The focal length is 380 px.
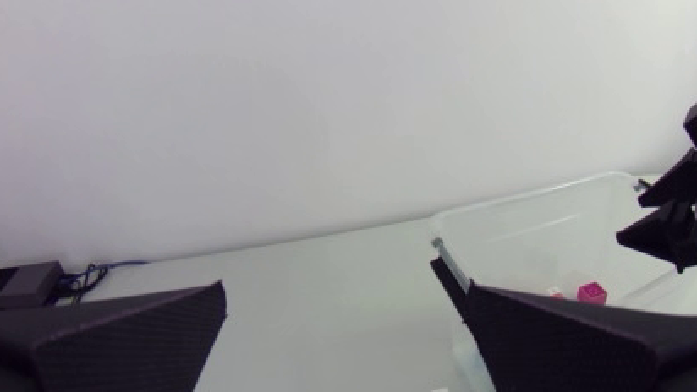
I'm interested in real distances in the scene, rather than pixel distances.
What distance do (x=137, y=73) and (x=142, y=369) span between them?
61.5cm

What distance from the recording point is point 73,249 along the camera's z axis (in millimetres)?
660

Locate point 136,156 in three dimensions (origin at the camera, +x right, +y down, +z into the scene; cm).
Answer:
(-37.3, -7.0, 60.0)

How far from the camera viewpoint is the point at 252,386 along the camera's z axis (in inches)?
16.26

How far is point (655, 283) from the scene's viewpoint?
8.98 inches

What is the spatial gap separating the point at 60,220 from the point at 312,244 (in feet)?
1.749

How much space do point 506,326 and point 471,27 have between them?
608mm

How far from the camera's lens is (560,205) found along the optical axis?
39.1 cm

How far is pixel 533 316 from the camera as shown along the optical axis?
70mm

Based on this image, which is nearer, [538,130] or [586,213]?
[586,213]

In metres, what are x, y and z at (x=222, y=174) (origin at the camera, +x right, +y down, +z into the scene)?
(-0.218, -0.036, 0.637)

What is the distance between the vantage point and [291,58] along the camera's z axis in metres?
0.569

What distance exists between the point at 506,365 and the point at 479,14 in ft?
2.051

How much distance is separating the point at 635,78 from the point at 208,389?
38.47 inches

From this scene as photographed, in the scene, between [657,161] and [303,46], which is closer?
[303,46]

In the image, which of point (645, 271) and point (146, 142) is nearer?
point (645, 271)

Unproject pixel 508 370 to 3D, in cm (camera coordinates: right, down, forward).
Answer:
(3.8, 4.1, 7.8)

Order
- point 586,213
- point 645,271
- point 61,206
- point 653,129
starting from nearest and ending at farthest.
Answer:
1. point 586,213
2. point 645,271
3. point 61,206
4. point 653,129

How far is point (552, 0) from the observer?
22.13 inches

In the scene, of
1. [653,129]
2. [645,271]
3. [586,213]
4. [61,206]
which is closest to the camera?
[586,213]

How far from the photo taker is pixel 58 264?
616 mm

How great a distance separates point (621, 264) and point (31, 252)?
116.4 centimetres

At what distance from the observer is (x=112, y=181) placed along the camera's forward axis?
61.2 cm
